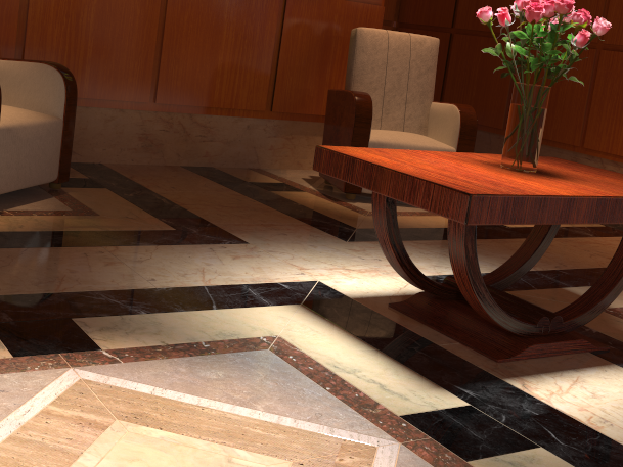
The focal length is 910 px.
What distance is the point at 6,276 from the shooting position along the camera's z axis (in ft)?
9.47

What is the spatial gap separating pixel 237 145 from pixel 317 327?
2899mm

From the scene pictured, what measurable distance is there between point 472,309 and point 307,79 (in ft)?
9.53

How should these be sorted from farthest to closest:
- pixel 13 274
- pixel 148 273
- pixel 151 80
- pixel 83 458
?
1. pixel 151 80
2. pixel 148 273
3. pixel 13 274
4. pixel 83 458

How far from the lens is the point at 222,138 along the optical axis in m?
5.52

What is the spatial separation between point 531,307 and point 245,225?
4.90 feet

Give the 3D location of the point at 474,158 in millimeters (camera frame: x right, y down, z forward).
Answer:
(569, -264, 3203)

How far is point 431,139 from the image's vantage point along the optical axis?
523cm

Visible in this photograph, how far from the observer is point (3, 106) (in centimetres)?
395

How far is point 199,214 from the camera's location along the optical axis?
419 cm

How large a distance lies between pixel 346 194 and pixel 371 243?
3.30 ft

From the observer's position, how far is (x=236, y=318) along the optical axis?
9.27 ft

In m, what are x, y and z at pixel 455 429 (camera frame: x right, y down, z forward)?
(0.35, 0.47, 2.27)

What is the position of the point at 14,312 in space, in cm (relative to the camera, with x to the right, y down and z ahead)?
(-85, 23, 258)

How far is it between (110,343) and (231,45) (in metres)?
3.21

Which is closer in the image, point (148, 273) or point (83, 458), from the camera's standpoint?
point (83, 458)

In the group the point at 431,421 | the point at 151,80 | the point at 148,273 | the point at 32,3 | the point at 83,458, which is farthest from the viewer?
the point at 151,80

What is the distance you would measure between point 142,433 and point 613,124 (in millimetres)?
5607

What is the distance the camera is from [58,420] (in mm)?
1988

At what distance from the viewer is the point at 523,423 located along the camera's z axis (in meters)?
2.37

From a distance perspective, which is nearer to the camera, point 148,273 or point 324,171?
point 324,171

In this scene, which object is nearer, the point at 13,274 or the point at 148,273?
the point at 13,274

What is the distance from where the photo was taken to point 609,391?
2.69m
